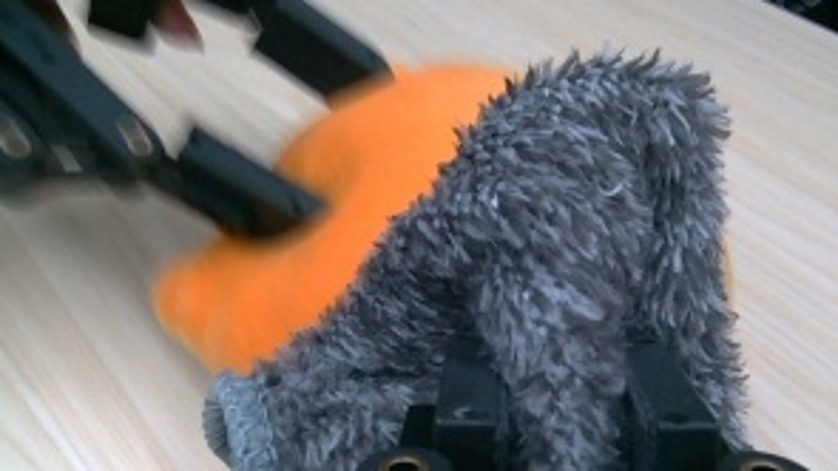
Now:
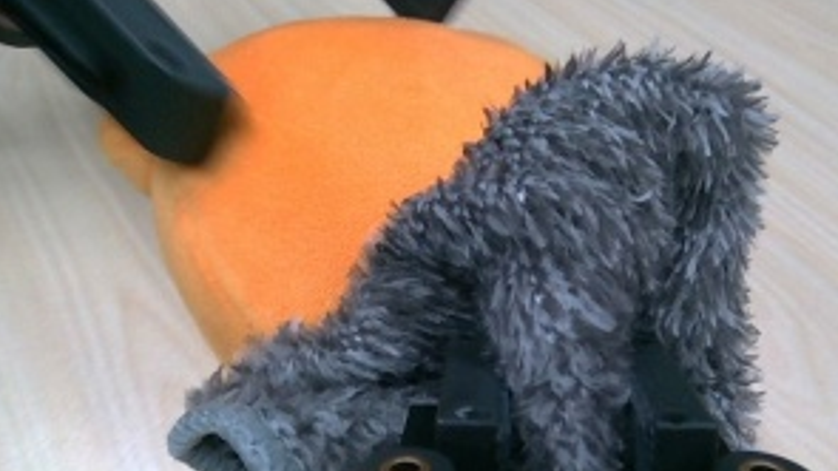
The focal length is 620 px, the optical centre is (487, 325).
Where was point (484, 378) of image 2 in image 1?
on the gripper
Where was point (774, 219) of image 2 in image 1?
hidden
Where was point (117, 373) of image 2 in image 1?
out of view
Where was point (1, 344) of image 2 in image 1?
out of view
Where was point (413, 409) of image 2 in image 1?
on the gripper
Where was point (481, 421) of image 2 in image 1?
on the gripper
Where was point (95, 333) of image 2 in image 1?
out of view
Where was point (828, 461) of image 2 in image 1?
out of view
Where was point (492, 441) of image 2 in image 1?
on the gripper
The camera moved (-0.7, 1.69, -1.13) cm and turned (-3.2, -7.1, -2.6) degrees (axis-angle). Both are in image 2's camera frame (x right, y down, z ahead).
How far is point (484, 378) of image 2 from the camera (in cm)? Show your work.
In image 1: it moves with the camera, so can't triangulate
Depth by eye ≈ 8.3 cm
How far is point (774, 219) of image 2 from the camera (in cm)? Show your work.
In image 1: hidden, so can't triangulate
Depth by eye ≈ 24.9 cm
